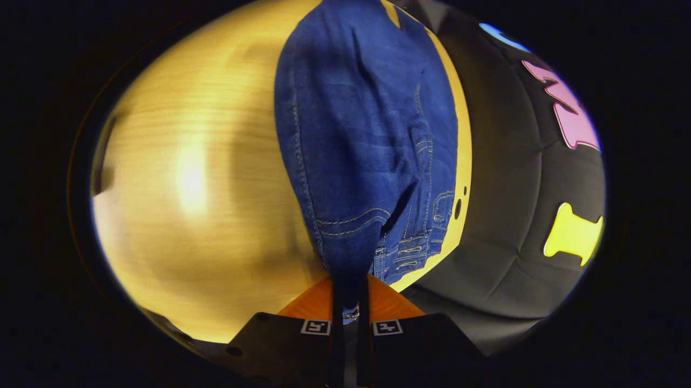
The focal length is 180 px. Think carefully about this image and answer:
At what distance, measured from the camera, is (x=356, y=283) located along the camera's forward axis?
124 millimetres

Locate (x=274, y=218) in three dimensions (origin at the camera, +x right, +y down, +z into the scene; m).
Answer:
(-0.053, 0.017, 0.119)

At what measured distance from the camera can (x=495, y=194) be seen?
40.4 centimetres

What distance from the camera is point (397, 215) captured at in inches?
6.93

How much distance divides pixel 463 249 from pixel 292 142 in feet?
2.168

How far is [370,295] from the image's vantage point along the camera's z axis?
0.097 metres

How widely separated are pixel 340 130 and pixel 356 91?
5.2 cm

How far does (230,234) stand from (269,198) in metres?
0.043

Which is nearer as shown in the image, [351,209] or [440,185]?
[351,209]

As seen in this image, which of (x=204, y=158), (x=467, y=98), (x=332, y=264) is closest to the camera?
(x=204, y=158)

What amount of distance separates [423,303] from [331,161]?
2.329 ft

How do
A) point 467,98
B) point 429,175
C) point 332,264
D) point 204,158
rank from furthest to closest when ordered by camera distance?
1. point 467,98
2. point 429,175
3. point 332,264
4. point 204,158

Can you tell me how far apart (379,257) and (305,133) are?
15.1 cm

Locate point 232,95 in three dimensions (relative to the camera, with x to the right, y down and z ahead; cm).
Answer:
(-8.2, -8.3, 8.2)

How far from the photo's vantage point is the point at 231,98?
8.2 centimetres

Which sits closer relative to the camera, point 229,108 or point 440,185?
point 229,108

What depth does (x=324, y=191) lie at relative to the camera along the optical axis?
125 mm

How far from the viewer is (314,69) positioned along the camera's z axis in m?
0.100

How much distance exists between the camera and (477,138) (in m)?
0.437

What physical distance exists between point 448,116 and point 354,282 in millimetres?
360

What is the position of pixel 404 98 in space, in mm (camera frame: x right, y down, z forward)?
(71, -138, 171)

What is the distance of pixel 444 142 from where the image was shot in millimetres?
255
